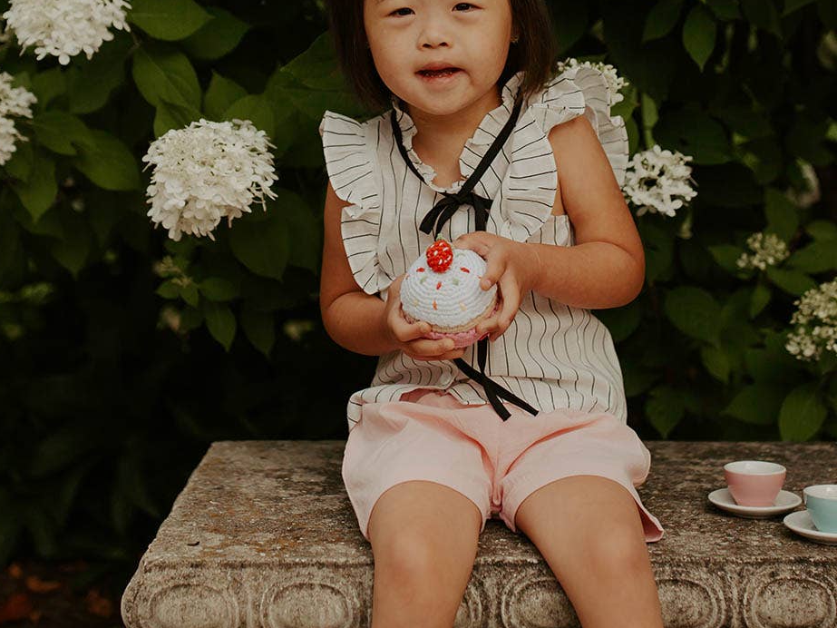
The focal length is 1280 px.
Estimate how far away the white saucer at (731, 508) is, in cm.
215.4
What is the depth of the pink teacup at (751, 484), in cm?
213.7
